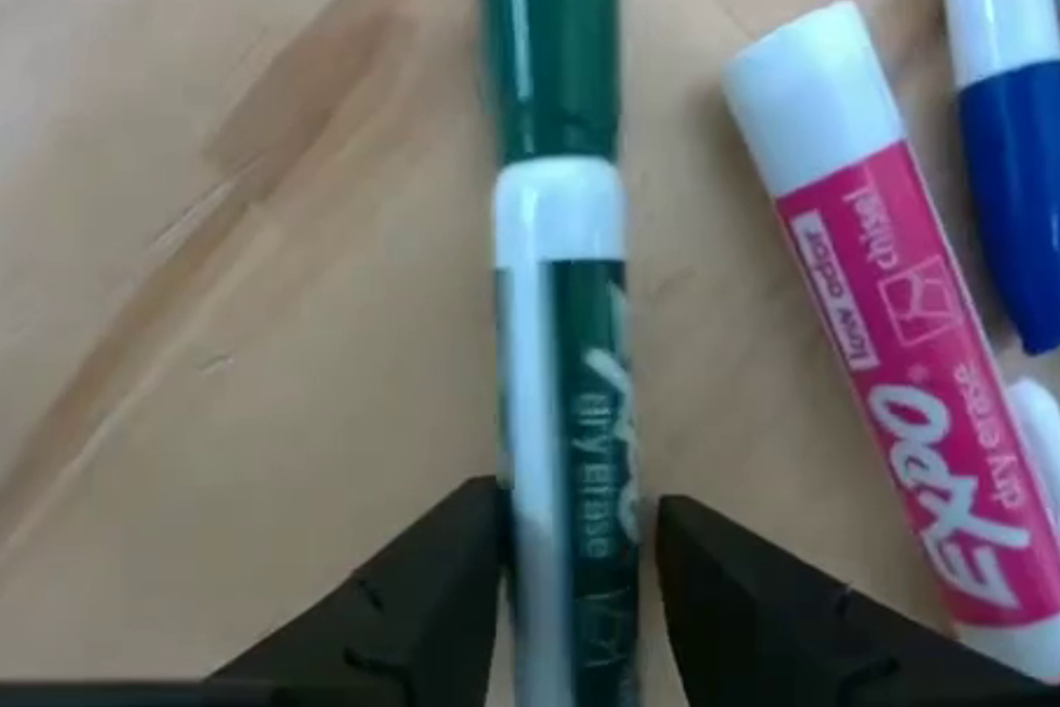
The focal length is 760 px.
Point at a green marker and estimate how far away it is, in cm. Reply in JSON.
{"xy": [562, 317], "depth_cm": 9.2}
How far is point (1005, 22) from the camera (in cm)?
9.5
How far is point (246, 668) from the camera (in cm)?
6.0
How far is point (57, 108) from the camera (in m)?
0.091
